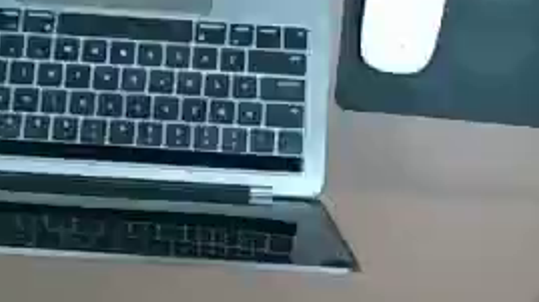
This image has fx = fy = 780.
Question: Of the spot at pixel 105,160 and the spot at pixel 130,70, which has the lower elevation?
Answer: The spot at pixel 130,70.

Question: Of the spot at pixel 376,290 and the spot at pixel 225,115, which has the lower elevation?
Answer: The spot at pixel 376,290.

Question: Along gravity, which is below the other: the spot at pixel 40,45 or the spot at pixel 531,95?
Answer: The spot at pixel 531,95.

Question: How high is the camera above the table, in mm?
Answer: 599 millimeters.

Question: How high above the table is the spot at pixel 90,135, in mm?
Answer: 84 millimeters.

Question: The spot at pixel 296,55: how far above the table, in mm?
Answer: 60 millimeters.

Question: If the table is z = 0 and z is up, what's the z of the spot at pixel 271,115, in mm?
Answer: 75 millimeters.

